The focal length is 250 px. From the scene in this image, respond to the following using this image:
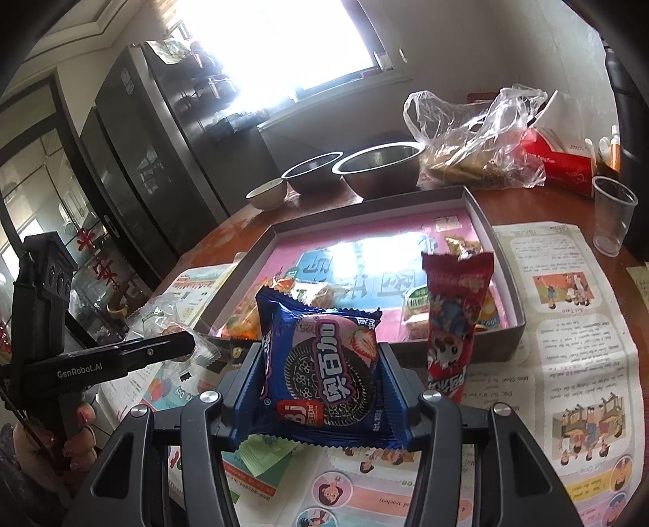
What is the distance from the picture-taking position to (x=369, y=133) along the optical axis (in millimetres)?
1154

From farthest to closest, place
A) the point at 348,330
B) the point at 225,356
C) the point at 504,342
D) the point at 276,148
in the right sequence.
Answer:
the point at 276,148, the point at 225,356, the point at 504,342, the point at 348,330

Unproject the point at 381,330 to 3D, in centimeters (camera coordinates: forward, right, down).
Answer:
(19.8, 4.8, 3.9)

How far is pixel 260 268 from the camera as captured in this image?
353mm

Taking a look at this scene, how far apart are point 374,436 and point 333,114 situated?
56.45 inches

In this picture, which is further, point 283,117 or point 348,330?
point 283,117

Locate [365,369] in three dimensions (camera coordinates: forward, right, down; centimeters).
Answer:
(9.4, 1.7, 3.4)

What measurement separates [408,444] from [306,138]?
4.905 ft

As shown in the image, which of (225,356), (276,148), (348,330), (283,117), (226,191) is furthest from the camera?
(276,148)

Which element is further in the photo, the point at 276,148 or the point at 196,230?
the point at 276,148

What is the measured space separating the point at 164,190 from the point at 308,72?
1.04 metres

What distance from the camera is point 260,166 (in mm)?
1270

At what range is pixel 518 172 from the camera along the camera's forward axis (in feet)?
0.85

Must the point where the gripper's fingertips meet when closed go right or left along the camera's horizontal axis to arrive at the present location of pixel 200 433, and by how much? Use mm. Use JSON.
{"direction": "left", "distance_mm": 36}

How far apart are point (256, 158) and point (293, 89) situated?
0.50 m

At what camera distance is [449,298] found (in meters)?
0.11

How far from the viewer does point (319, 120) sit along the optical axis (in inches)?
46.12

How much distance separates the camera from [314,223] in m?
0.37

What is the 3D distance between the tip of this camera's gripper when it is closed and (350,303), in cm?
11.0

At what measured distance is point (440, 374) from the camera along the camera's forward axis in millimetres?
116

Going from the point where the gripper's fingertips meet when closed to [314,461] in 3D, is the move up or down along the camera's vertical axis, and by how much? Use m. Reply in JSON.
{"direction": "down", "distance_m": 0.088}

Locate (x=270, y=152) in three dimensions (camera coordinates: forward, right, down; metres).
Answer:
(1.351, -0.312, -0.802)

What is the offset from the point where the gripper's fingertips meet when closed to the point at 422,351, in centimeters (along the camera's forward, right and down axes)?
(1.9, 6.4, 0.8)

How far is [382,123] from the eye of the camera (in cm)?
109.5

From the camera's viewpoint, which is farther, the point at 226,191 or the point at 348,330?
the point at 226,191

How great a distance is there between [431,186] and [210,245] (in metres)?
0.54

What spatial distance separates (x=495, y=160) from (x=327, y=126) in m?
1.17
